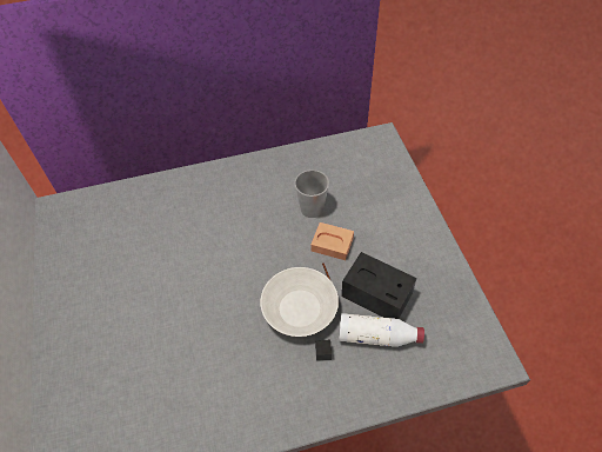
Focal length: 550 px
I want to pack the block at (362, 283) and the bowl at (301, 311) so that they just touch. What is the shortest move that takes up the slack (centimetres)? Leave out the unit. 1.4
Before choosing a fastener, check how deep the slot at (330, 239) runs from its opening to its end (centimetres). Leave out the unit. 0.9
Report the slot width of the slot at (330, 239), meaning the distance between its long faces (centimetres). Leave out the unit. 3.1
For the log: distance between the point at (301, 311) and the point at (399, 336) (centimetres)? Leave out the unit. 20.2
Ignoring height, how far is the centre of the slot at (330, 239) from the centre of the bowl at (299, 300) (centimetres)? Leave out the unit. 16.7
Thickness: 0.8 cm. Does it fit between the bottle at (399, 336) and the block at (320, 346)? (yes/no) yes
